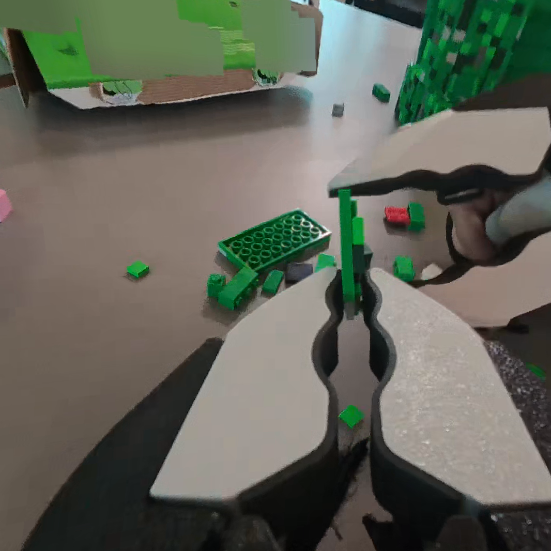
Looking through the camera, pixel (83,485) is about 70 millimeters away.
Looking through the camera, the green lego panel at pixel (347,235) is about 117 millimeters away.
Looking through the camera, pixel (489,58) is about 340 millimeters away.
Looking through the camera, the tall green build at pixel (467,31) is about 328 millimeters away.
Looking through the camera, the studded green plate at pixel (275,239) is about 262 millimeters away.
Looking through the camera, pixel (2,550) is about 148 millimeters away.
